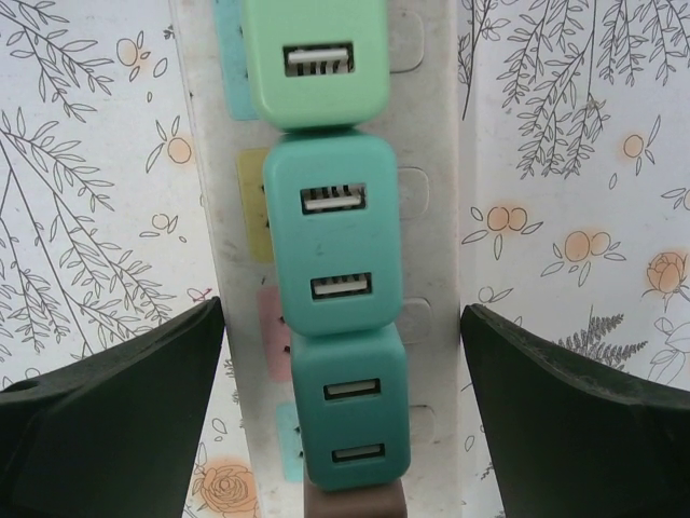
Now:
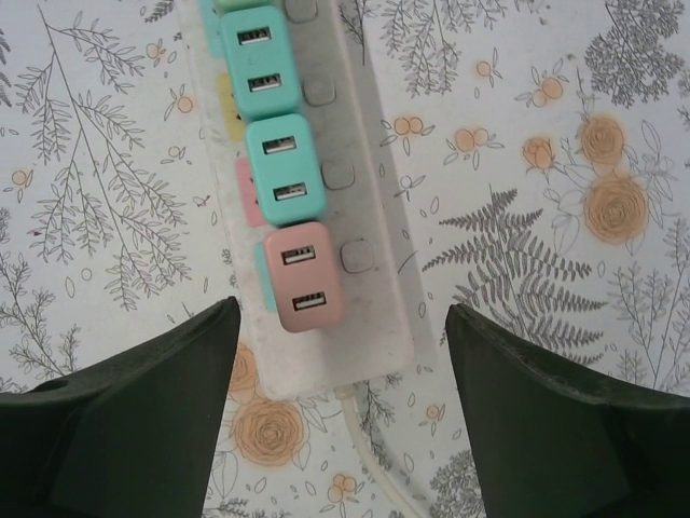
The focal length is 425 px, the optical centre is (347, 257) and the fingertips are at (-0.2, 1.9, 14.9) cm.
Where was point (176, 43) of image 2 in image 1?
[167, 44]
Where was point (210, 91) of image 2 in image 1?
[226, 176]
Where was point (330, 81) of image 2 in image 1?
[424, 185]
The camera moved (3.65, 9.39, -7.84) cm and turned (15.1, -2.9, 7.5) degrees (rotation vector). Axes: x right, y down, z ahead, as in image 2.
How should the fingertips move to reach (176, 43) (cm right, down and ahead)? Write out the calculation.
In image 1: (167, 44)
Lens distortion: small
With the camera's turn undone = (167, 44) rotated by (-15.1, 2.9, -7.5) degrees = (189, 193)
Parallax in y = 193 − 43 = 150 px
Pixels from centre = 193 − 257 = -64 px
Depth = (focal length × move down − pixels from centre × move ahead) ÷ parallax = (425 × 9.39 − (-64) × (-7.84)) ÷ 150 = (3990.75 − 501.76) ÷ 150 = 3488.99 ÷ 150 = 23.3 cm
Right of the camera = (x − centre x) × depth ÷ focal length = (176 − 347) × 23.3 ÷ 425 = -9.4 cm
Down from the camera = (y − centre y) × depth ÷ focal length = (43 − 257) × 23.3 ÷ 425 = -11.7 cm
From the fingertips = (right, down, depth) − fingertips = (-9.4, -11.7, 23.3) − (-0.2, 1.9, 14.9) = (-9.2, -13.6, 8.4) cm
Would the fingertips close on that exact spot? no
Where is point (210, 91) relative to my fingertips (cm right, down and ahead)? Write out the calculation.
In image 1: (226, 176)
Lens distortion: small
With the camera's turn undone = (226, 176) rotated by (-15.1, 2.9, -7.5) degrees = (248, 304)
Parallax in y = 304 − 91 = 213 px
Pixels from centre = 304 − 257 = 47 px
Depth = (focal length × move down − pixels from centre × move ahead) ÷ parallax = (425 × 9.39 − 47 × (-7.84)) ÷ 213 = (3990.75 − (-368.48)) ÷ 213 = 4359.23 ÷ 213 = 20.5 cm
Right of the camera = (x − centre x) × depth ÷ focal length = (210 − 347) × 20.5 ÷ 425 = -6.6 cm
Down from the camera = (y − centre y) × depth ÷ focal length = (91 − 257) × 20.5 ÷ 425 = -8.0 cm
From the fingertips = (right, down, depth) − fingertips = (-6.6, -8.0, 20.5) − (-0.2, 1.9, 14.9) = (-6.4, -9.9, 5.6) cm
Would the fingertips close on that exact spot? no
